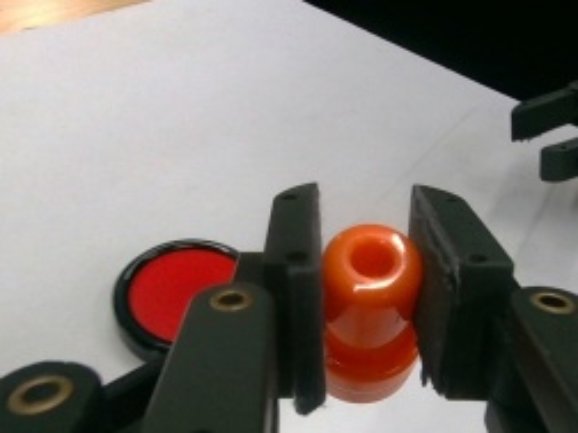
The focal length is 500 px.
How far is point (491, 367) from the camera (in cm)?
8.3
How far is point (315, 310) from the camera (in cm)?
8.0
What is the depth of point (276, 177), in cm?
31.4
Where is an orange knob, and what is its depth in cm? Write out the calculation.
Position in the image: (372, 260)
Endpoints: (372, 225), (372, 399)
Span in the image = 399 - 225 = 174 px
Real span ~ 3.7 cm
Depth = focal length * real span / span in the image = 500 * 3.7 / 174 = 10.6 cm
